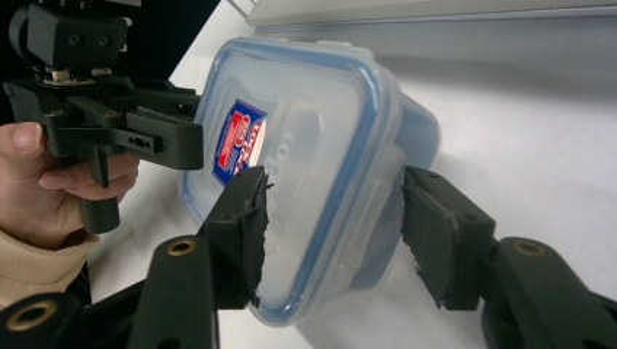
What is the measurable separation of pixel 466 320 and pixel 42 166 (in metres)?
0.255

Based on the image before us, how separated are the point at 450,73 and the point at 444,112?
0.073 ft

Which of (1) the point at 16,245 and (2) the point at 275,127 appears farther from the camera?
(1) the point at 16,245

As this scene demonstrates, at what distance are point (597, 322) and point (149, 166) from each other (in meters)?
0.375

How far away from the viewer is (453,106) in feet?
0.477

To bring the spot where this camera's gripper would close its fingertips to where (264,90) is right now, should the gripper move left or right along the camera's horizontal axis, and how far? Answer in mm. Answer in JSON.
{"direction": "left", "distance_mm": 27}

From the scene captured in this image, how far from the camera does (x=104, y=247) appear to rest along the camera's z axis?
33.6 cm

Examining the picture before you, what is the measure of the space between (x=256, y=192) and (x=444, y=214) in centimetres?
4.7

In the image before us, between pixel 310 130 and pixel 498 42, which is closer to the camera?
pixel 310 130

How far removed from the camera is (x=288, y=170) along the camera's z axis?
10.3 centimetres

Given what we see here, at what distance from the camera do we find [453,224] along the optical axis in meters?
0.070

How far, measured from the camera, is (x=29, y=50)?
0.190 meters

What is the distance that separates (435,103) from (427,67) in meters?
0.025

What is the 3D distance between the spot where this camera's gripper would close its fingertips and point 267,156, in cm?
2.8

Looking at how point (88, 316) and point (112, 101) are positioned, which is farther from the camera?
point (112, 101)

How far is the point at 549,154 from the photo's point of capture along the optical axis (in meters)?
0.113

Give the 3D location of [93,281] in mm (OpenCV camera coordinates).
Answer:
(-216, 108, 316)

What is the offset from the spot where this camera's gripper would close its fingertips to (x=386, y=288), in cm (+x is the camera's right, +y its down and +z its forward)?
(2.4, 4.1, 1.8)

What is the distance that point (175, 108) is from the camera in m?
0.213

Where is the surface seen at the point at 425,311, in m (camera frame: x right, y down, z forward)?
(0.044, 0.051, 0.117)

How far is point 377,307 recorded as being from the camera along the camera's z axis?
0.129 metres

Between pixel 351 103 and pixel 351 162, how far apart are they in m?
0.016

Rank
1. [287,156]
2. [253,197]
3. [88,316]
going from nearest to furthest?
[88,316] → [253,197] → [287,156]

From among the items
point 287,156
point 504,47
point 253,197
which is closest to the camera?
point 253,197

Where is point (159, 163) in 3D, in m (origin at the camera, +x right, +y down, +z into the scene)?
(-0.075, -0.005, 0.160)

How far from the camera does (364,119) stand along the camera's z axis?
83 millimetres

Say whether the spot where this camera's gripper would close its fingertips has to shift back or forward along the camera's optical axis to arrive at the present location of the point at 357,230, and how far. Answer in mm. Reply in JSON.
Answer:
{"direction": "back", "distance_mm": 21}
